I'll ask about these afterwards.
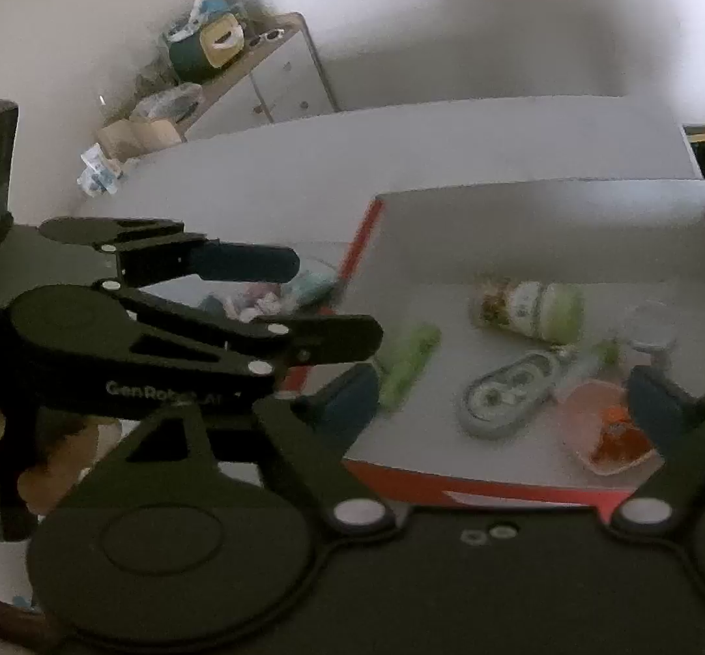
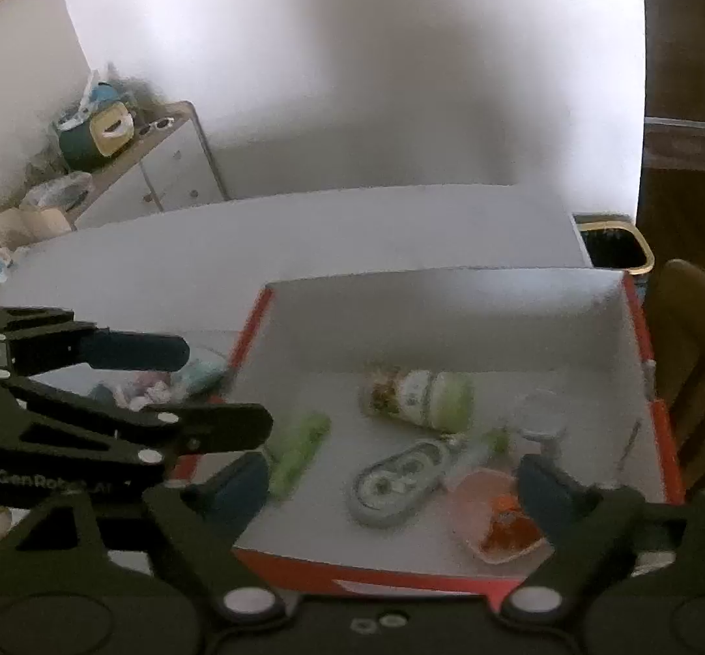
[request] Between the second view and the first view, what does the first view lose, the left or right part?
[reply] right
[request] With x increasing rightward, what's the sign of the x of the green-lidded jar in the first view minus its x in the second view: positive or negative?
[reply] positive
